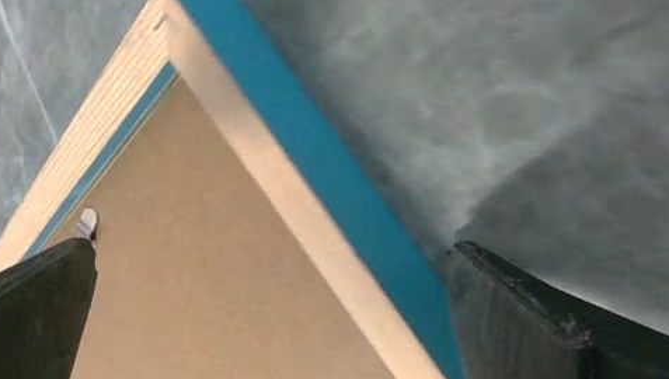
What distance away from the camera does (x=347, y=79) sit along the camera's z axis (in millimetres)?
154

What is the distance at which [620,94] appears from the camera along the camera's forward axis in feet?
0.399

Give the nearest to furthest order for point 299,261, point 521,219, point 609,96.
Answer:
point 609,96
point 521,219
point 299,261

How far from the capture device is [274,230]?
0.181 meters

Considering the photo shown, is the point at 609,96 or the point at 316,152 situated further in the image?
the point at 316,152

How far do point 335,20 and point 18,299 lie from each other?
9.4 cm

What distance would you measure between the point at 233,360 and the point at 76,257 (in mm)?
100

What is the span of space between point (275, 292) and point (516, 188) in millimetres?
85

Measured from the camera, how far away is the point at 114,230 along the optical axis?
0.229 meters

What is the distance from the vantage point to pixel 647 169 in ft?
0.409

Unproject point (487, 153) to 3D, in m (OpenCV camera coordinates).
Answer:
(0.035, -0.008, 0.142)

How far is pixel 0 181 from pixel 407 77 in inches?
9.08

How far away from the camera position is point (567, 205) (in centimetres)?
13.7

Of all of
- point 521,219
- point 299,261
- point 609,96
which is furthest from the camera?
point 299,261

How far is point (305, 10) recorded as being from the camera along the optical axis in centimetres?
15.3

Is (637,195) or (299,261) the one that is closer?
(637,195)

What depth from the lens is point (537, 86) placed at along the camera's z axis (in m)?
0.130

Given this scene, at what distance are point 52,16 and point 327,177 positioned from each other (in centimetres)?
13.0

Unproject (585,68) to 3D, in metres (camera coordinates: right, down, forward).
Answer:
(0.049, -0.024, 0.123)

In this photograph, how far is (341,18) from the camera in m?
0.148

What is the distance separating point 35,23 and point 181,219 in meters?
0.095

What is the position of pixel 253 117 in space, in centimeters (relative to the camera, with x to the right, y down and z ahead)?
(-2.0, -1.8, 15.1)

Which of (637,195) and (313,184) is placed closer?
(637,195)
